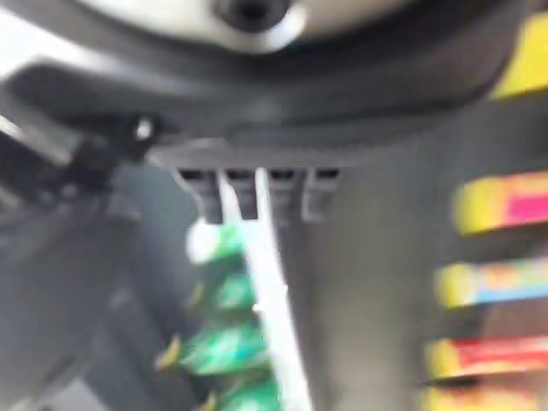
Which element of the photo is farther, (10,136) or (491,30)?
(10,136)

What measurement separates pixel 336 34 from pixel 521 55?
0.31 meters

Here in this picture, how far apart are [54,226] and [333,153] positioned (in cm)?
24.7

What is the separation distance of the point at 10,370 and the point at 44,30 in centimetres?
26.9

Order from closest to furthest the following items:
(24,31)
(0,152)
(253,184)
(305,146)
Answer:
(24,31)
(305,146)
(253,184)
(0,152)

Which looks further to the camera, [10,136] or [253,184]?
[10,136]

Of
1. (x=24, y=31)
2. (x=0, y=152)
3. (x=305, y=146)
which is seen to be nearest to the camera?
(x=24, y=31)

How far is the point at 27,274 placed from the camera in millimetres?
210

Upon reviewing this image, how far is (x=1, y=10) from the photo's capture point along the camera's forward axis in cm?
3.8

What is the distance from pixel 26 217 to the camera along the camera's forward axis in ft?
0.69

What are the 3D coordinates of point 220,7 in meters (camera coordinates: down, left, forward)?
(-0.028, 0.008, 0.043)

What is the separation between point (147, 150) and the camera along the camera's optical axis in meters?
0.06

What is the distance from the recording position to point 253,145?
63mm

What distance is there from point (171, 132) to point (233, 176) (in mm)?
41

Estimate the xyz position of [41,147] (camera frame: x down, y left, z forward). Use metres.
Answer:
(-0.043, 0.172, 0.219)

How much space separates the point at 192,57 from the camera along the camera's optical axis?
4.9 cm

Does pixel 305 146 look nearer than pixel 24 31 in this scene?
No

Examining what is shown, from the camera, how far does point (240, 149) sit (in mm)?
64

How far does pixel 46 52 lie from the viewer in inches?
1.74

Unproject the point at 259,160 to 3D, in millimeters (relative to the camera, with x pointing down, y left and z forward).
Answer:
(-10, 3, 67)

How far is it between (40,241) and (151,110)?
22.9cm

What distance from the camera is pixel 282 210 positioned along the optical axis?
0.371 feet
